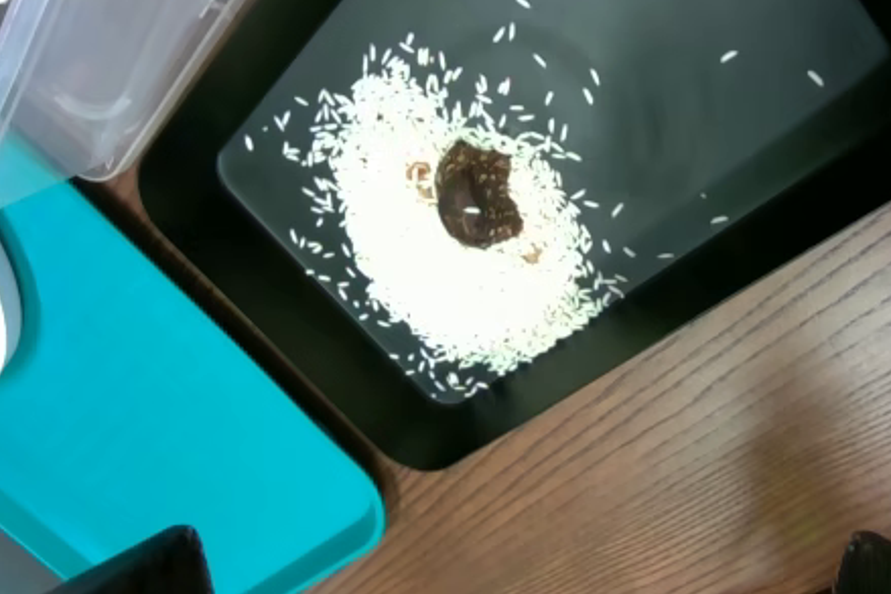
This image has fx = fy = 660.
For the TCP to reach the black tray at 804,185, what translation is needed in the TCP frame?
I'd say 10.6 cm to the right, 1.6 cm up and 17.5 cm forward.

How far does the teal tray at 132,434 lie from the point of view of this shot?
About 41.2 cm from the camera.

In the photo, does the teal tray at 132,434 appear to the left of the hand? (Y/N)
Y

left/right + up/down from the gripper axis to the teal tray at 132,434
Aligning the claw with the teal tray at 132,434 in gripper coordinates takes 24.4 cm to the left and 16.3 cm down.

